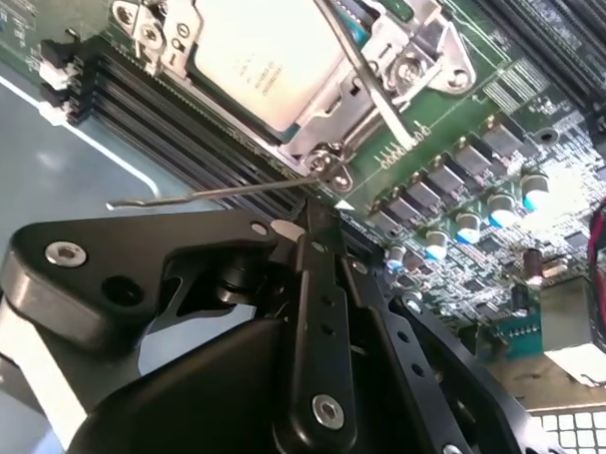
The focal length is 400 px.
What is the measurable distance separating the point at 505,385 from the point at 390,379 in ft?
0.416

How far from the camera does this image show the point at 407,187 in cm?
13.9

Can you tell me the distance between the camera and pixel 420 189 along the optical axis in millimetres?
135

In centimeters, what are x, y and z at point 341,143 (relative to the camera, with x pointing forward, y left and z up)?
(13.6, -1.3, 2.9)

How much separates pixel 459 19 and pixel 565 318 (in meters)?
0.110

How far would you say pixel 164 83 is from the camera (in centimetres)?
14.8

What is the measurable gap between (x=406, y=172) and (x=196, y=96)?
0.268 feet

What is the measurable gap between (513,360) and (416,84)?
136mm

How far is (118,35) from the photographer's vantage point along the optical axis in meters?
0.139

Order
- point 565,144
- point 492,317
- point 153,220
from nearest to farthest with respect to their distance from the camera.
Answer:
point 153,220
point 565,144
point 492,317

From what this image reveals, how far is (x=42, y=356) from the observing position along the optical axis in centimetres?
6.3

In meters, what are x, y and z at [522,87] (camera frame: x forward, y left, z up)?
(0.107, -0.060, 0.038)

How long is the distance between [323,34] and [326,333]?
8.0cm

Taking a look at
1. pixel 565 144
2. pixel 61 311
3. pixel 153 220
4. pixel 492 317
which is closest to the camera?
pixel 61 311

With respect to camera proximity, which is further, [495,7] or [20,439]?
[20,439]

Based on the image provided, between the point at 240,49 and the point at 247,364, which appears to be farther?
the point at 240,49

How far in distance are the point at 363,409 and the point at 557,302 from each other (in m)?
0.113

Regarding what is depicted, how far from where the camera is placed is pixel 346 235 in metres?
0.172

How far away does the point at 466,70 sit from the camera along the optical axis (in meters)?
0.108

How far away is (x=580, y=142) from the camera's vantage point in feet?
0.370

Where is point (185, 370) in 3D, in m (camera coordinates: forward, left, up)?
(0.064, 0.019, -0.024)

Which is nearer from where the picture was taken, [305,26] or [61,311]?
[61,311]

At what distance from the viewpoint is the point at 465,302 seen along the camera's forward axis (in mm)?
180
